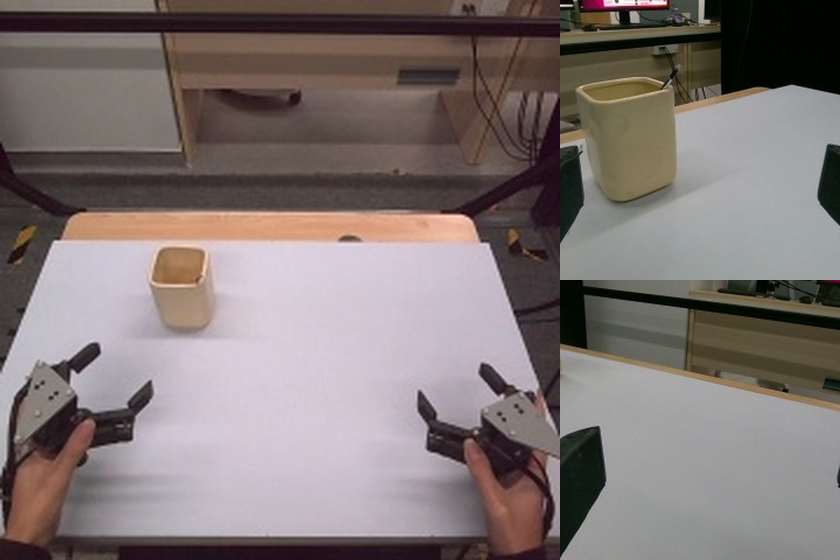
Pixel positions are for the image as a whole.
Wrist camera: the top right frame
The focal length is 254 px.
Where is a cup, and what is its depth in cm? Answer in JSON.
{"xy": [627, 137], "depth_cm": 22.8}
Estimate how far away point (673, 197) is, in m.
0.27
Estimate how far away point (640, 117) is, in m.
0.23
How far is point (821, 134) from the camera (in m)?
0.39
